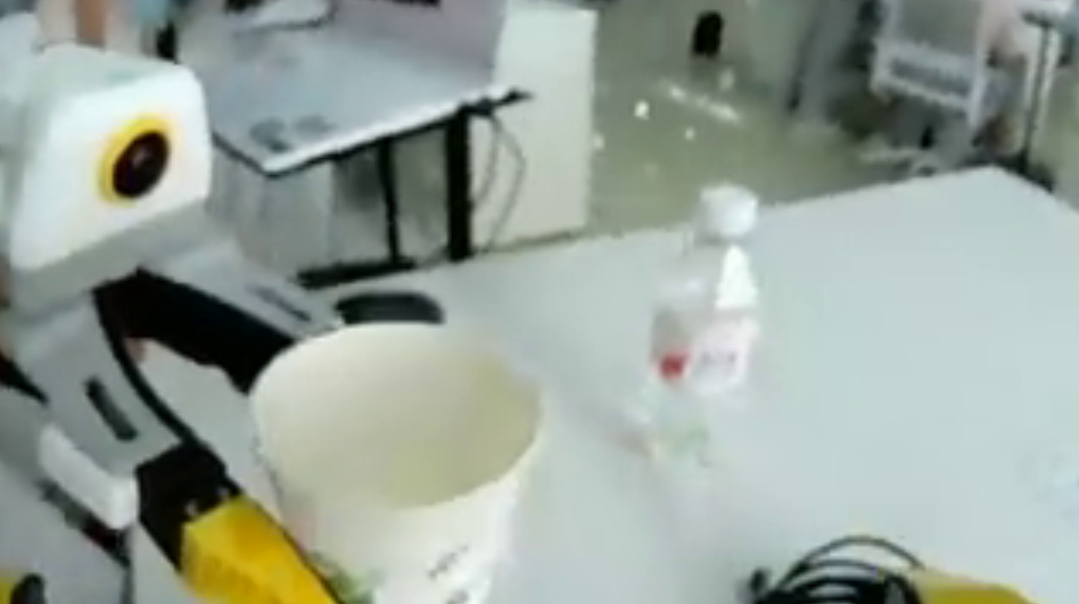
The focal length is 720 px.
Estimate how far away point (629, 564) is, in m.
0.36
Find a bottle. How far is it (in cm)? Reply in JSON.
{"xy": [708, 291], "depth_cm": 37.3}
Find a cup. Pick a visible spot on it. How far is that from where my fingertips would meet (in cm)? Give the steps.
Where the fingertips would meet: at (522, 565), depth ≈ 12.8 cm
Cup: at (397, 435), depth ≈ 17.6 cm
Forward = object depth − fingertip depth = 17.6 − 12.8 = 4.8 cm
Right of the fingertips ≈ -2.7 cm
Down from the fingertips ≈ -1.4 cm
Straight-line distance = √(forward² + right² + down²) = √(4.8² + (-2.7)² + (-1.4)²) = 5.7 cm
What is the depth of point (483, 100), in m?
0.66
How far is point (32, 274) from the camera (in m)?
0.17
